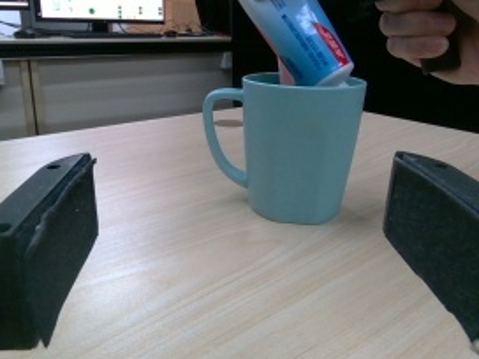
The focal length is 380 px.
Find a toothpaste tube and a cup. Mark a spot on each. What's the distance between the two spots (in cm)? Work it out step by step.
Toothpaste tube: at (287, 16), depth ≈ 25.7 cm
Cup: at (302, 118), depth ≈ 24.5 cm
Gap in the image plane ≈ 7.0 cm
Depth gap = 25.7 − 24.5 = 1.2 cm
Distance = √(gap in the image plane² + depth gap²) = √(7.0² + 1.2²) = 7.1 cm
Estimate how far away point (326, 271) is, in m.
0.22
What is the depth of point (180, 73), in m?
1.76
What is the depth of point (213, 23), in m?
2.27
